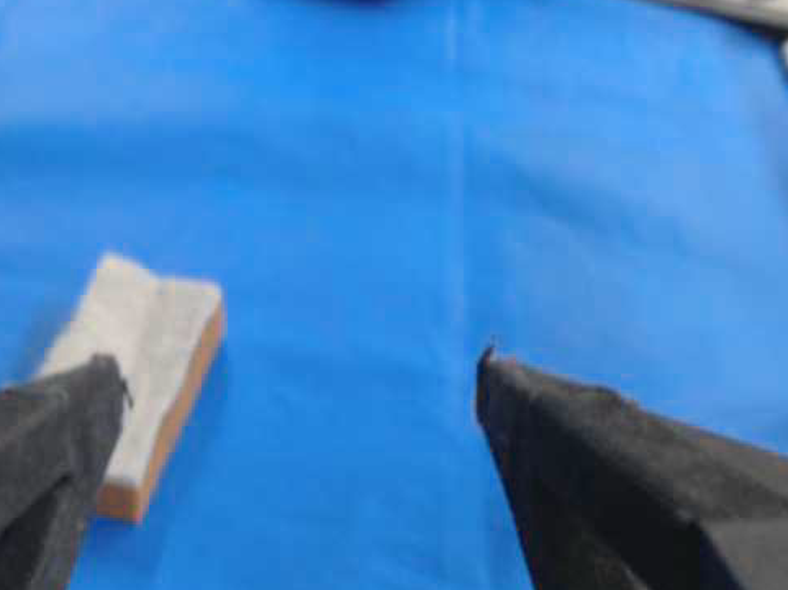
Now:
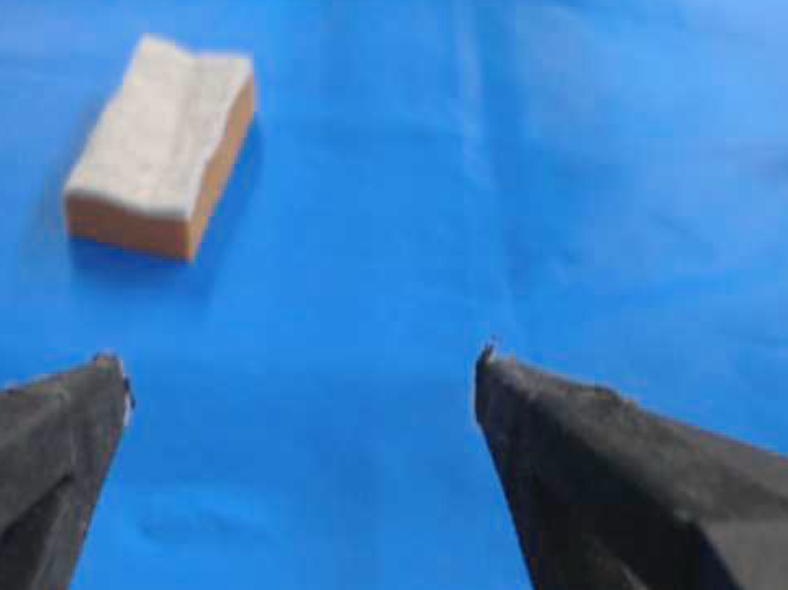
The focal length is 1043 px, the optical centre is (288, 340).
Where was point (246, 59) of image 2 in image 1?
[216, 287]
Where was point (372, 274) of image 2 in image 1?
[339, 553]
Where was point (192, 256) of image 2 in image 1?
[138, 522]
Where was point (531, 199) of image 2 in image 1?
hidden
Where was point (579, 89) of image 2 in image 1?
[575, 323]
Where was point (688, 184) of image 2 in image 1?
hidden
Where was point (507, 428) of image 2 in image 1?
on the gripper
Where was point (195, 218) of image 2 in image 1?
[144, 483]
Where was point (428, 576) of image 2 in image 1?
out of view
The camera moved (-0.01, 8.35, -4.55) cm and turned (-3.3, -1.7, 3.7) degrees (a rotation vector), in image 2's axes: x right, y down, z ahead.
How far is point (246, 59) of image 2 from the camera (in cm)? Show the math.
Match in image 1: (216, 287)
Lens distortion: small
With the camera's turn undone = (216, 287) rotated by (3.3, 1.7, -3.7) degrees = (242, 230)
Disparity in y = 230 - 59 = 171 px
Pixels from centre = 230 - 340 = -110 px
Depth = (focal length · move down - pixels from centre · move ahead) / disparity = (1043 · 8.35 - (-110) · (-4.55)) / 171 = (8709.05 - 500.5) / 171 = 8208.55 / 171 = 48.0 cm
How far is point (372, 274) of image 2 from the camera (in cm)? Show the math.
Match in image 1: (339, 553)
Lens distortion: small
With the camera's turn undone = (339, 553) rotated by (3.3, 1.7, -3.7) degrees = (381, 487)
Disparity in y = 487 - 274 = 213 px
Pixels from centre = 487 - 340 = 147 px
Depth = (focal length · move down - pixels from centre · move ahead) / disparity = (1043 · 8.35 - 147 · (-4.55)) / 213 = (8709.05 - (-668.85)) / 213 = 9377.9 / 213 = 44.0 cm
